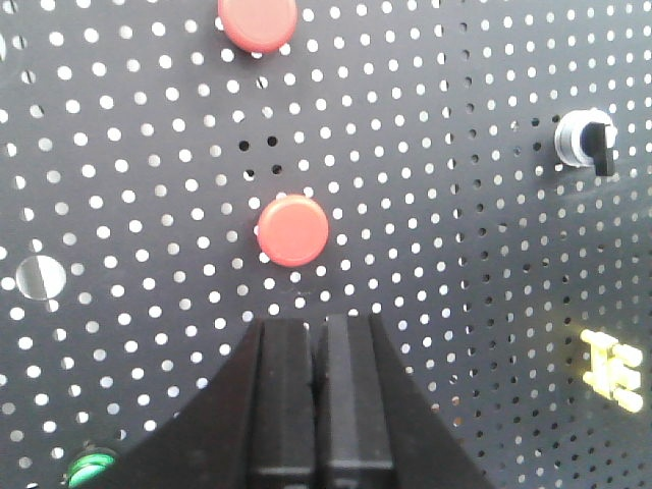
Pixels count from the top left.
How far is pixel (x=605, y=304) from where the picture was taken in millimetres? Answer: 371 millimeters
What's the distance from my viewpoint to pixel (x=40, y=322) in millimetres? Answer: 257 millimeters
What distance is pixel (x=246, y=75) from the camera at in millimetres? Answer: 268 millimeters
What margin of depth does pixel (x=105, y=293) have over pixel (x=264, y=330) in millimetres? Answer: 156 millimeters
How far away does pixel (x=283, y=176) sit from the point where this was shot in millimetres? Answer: 281 millimeters
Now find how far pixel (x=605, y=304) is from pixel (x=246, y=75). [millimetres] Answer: 303 millimeters
